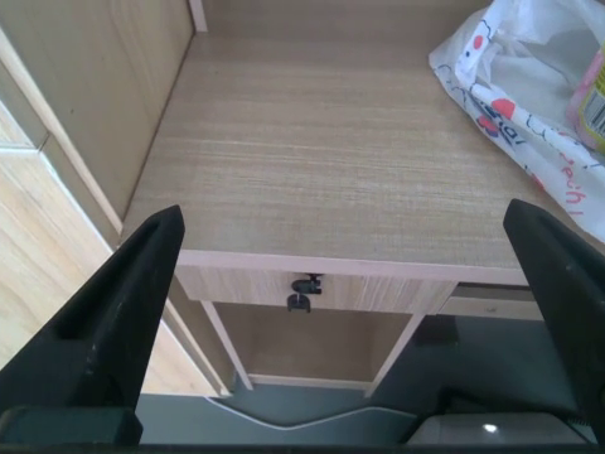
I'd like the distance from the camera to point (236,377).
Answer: Roughly 0.995 m from the viewpoint.
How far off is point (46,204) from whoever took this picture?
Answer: I'd say 0.316 m.
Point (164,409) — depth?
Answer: 0.952 m, roughly.
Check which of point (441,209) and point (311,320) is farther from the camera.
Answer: Point (311,320).
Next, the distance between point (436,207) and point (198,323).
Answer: Close to 0.428 m.
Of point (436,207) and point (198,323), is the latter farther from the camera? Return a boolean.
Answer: True
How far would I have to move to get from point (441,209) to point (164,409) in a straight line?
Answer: approx 0.851 m
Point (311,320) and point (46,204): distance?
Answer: My estimate is 0.709 m.
